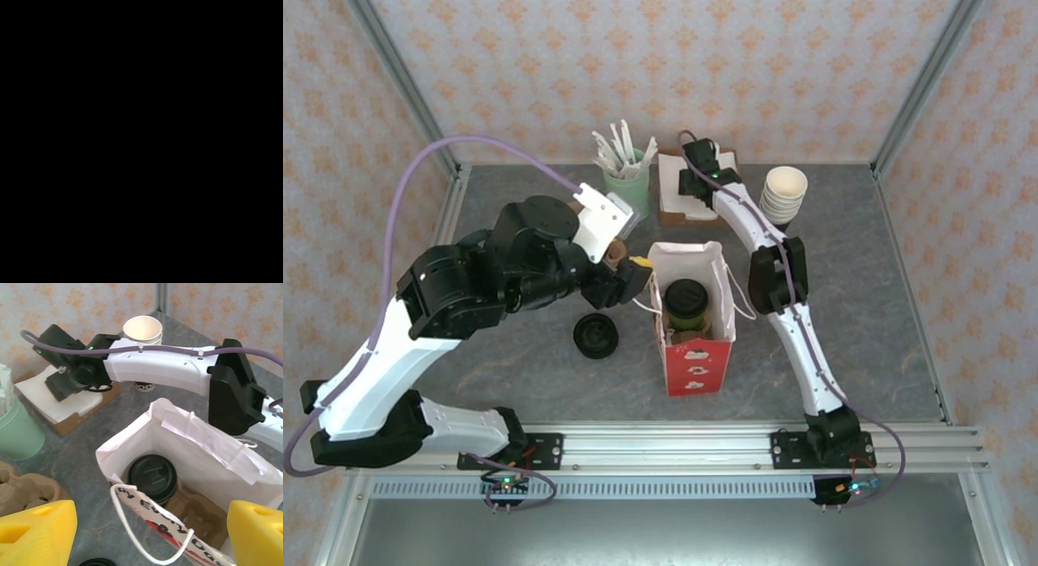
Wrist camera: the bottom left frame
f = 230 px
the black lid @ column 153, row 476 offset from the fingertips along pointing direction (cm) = 25
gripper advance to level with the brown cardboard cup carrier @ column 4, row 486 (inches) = 10
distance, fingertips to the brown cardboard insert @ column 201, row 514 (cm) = 42
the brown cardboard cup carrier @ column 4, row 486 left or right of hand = left
